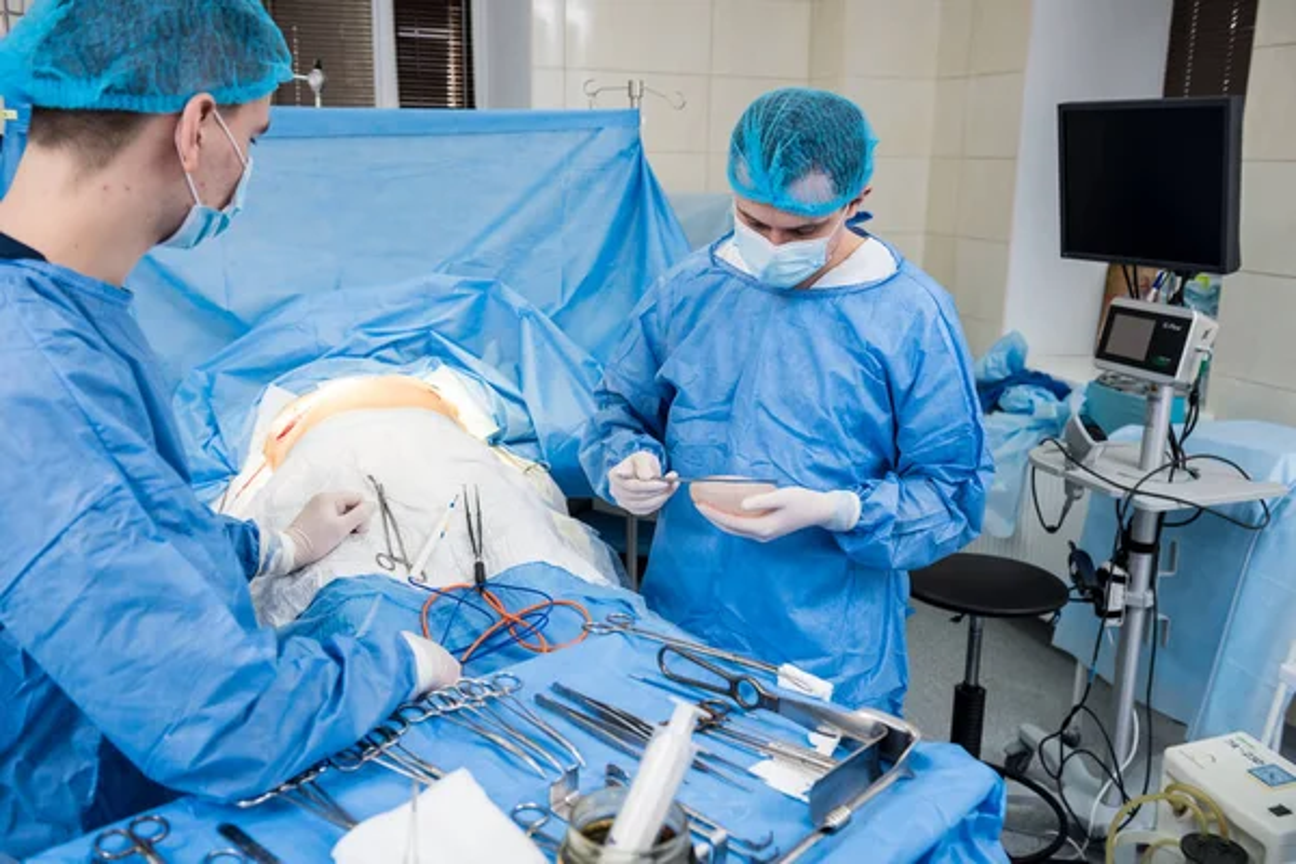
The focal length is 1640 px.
In reality, the blue surgical cap at (802, 152) is 0.19 m wide.
Looking at the surgical mask at (206, 214) and the blue surgical cap at (802, 152), the one further back is the blue surgical cap.
The 3D distance between the surgical mask at (206, 214) and the blue surgical cap at (802, 152) comes to 0.81 m.
